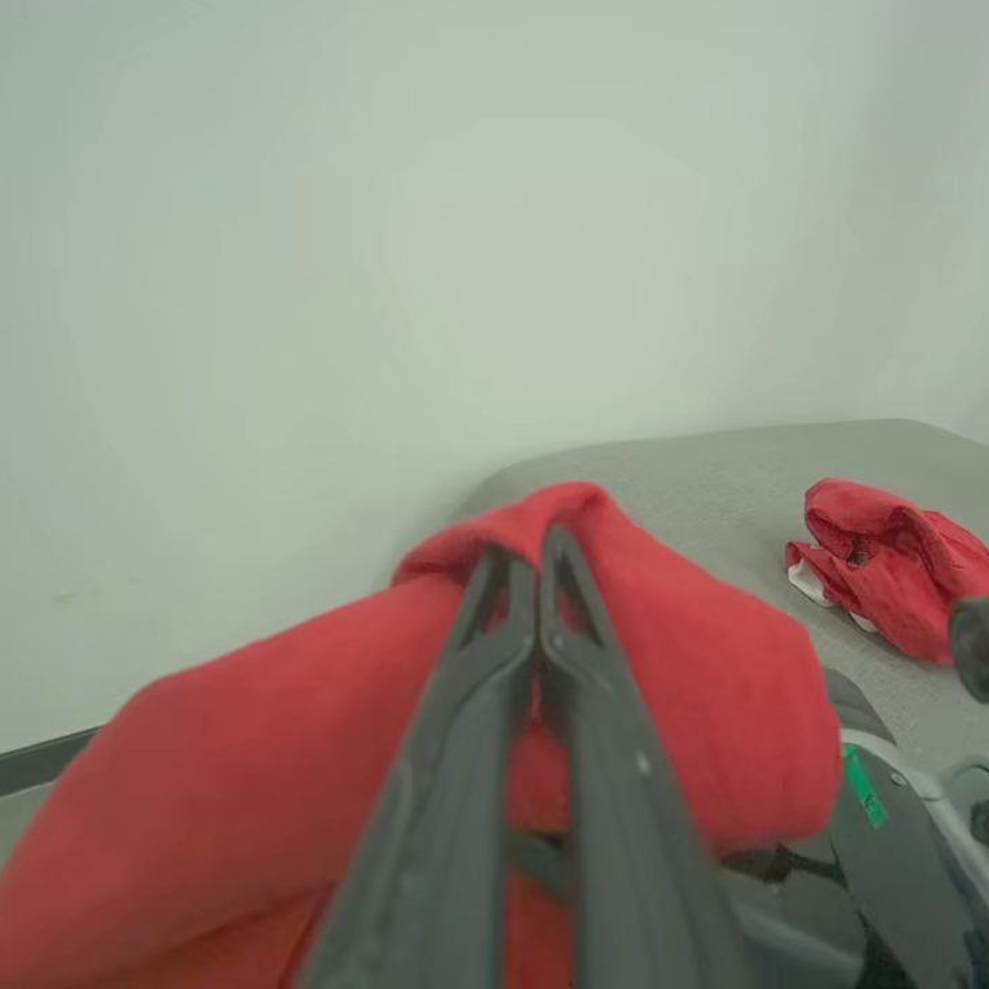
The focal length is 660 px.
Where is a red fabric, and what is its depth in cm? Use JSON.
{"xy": [899, 561], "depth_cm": 50.2}
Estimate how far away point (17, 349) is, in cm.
44.0
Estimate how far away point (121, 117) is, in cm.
40.9
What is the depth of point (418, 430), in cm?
68.3
